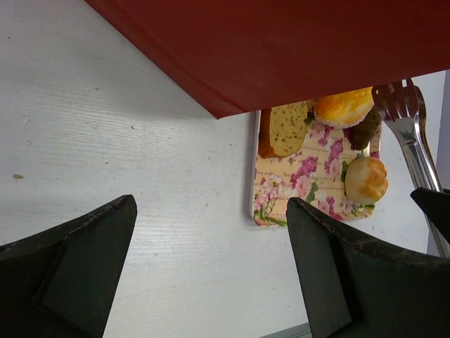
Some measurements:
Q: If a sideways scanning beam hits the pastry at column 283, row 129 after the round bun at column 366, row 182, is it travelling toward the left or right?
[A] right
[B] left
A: B
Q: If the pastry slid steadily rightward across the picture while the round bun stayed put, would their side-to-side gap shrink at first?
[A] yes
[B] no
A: A
